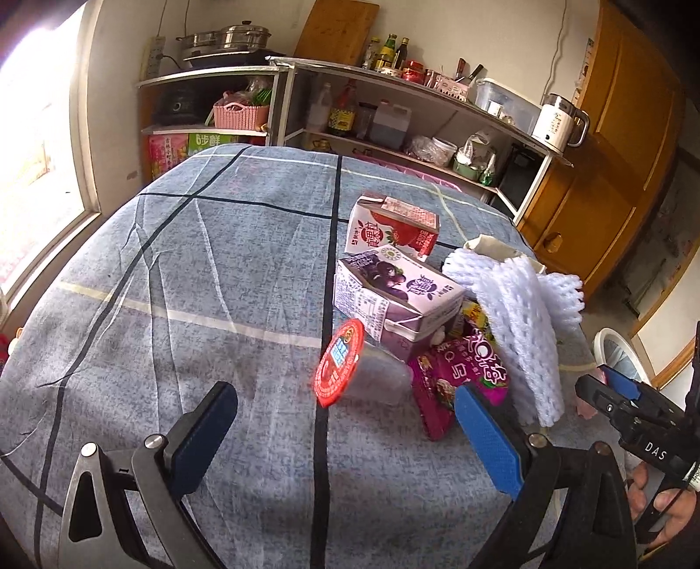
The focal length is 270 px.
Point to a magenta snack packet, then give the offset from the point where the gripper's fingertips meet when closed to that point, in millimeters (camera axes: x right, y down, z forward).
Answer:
(455,377), offset (62, 5, 10)

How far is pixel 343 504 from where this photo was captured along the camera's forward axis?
0.10 meters

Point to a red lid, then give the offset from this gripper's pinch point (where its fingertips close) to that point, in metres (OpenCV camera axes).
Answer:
(340, 363), offset (-0.003, -0.008, -0.008)

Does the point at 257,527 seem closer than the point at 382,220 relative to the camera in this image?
Yes

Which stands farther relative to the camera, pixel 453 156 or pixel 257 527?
pixel 453 156

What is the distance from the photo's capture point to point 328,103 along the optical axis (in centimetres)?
92.0

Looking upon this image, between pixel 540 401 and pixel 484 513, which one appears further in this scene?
pixel 540 401

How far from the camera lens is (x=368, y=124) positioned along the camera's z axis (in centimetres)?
100.9

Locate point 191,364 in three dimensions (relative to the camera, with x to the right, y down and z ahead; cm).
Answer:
(-8.9, 3.3, 13.3)

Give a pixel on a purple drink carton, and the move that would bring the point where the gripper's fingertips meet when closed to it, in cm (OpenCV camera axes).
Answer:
(394, 289), offset (2.7, -4.4, 1.8)

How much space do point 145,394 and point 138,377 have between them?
0.041 feet

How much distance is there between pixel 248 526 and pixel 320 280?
16.8 centimetres

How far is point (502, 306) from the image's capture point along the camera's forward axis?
0.14 meters

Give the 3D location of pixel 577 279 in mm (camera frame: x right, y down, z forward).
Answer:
(167, -19, 141)

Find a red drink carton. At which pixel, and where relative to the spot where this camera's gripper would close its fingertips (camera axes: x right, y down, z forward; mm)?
(394, 230), offset (38, -96, 77)

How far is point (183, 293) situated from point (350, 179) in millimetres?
280

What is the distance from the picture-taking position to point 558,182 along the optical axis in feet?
2.75

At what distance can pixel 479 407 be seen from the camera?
86 millimetres

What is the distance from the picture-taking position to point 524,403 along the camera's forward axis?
0.14m

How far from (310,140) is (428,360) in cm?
131.1

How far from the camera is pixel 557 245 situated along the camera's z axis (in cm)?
104.5
